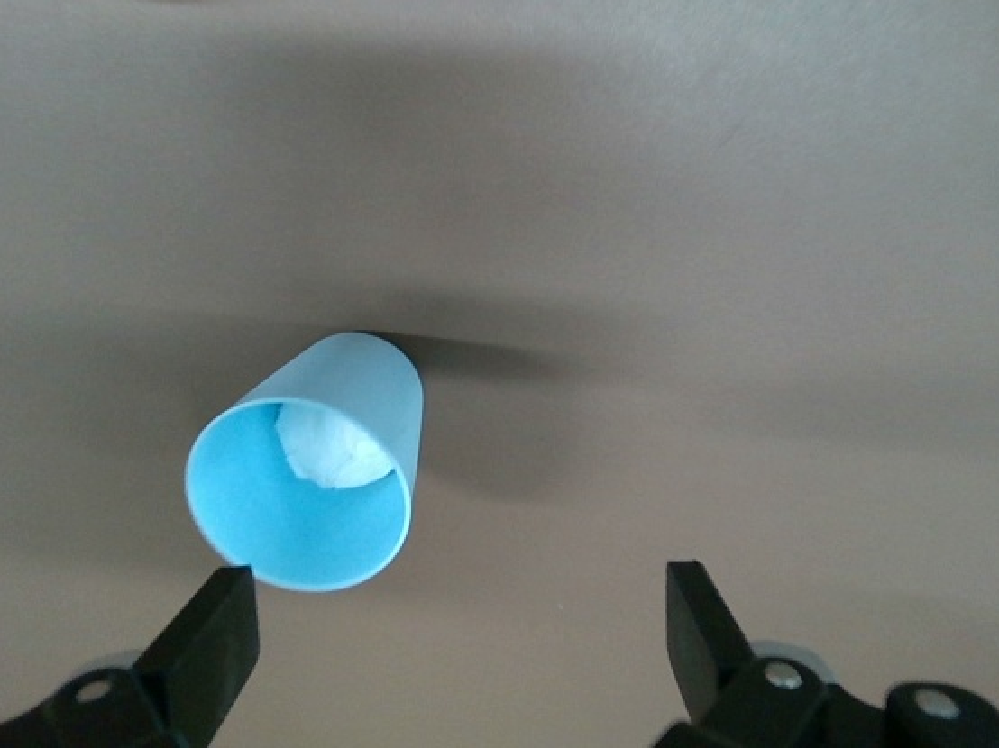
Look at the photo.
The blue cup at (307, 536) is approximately 9 cm in width.
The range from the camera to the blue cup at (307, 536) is 27 cm.
